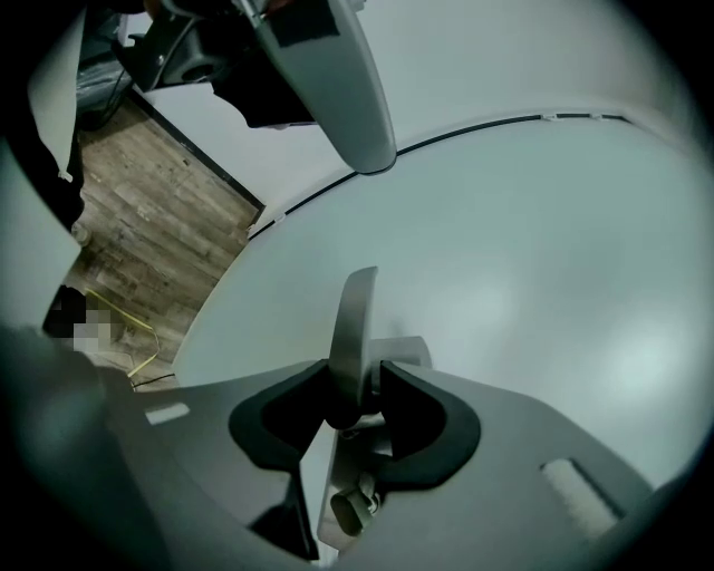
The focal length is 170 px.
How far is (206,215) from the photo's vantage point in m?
0.735

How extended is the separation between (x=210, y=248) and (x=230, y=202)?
1.116 feet

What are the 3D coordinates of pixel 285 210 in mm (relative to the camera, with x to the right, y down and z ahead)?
(-374, -370, 793)

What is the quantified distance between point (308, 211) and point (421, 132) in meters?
0.558

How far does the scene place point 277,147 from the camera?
25.01 inches

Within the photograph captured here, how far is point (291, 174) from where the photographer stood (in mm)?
761

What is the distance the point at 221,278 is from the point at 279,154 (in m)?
0.733

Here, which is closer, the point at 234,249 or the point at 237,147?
the point at 237,147

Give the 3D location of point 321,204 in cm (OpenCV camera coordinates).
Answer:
(-14.5, -31.5, 64.3)

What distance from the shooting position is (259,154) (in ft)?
2.238

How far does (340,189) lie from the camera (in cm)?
62.9

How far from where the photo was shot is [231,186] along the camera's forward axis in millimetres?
866

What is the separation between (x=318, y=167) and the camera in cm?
69.3

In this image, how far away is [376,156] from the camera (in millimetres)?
71

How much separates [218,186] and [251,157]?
0.314 m
